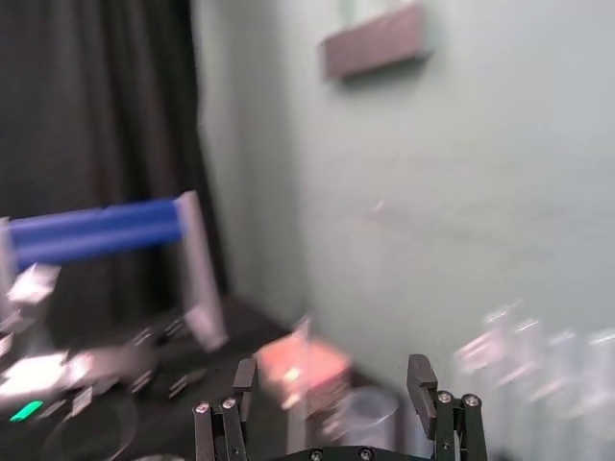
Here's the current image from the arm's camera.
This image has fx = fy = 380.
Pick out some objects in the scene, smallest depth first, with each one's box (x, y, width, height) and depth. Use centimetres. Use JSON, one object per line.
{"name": "clear plastic cup", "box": [339, 386, 59, 64], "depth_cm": 45.3}
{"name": "pink box", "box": [256, 335, 96, 80], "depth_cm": 53.6}
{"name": "blue roll", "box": [9, 200, 174, 71], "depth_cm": 58.4}
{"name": "black curtain", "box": [0, 0, 228, 345], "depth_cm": 104.4}

